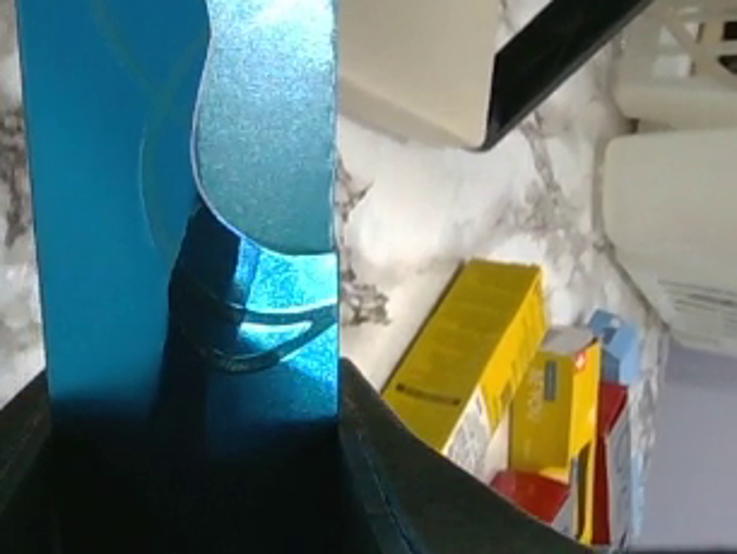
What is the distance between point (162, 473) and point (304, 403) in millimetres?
18

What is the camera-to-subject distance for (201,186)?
3.95 inches

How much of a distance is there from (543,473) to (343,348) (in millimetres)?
209

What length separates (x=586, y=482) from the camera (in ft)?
1.73

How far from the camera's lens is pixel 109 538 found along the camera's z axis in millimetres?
104

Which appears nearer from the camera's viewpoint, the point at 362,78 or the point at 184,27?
the point at 184,27

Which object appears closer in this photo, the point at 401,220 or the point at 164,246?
the point at 164,246

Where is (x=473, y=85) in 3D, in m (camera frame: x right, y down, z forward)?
(0.037, -0.070, 0.348)

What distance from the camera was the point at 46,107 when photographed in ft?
0.31

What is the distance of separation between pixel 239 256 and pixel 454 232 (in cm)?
32.2

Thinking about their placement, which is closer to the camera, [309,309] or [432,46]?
[309,309]

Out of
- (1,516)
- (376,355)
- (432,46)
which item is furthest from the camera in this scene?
(376,355)

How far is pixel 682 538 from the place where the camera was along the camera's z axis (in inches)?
34.54

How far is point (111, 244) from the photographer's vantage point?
99mm

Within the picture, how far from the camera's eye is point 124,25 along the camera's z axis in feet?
0.31

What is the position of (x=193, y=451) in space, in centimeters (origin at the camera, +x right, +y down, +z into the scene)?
(-2.0, 2.0, 10.5)

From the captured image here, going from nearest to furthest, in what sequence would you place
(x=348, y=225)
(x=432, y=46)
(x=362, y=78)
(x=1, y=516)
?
(x=1, y=516), (x=362, y=78), (x=432, y=46), (x=348, y=225)

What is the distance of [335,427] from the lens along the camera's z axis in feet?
0.36

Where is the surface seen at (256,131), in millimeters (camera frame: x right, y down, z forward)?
(-12, -16, 101)

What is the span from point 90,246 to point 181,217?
0.01 m

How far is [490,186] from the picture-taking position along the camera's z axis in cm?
45.2

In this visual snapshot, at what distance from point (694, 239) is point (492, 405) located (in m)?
0.26

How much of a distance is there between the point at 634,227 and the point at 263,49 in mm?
530
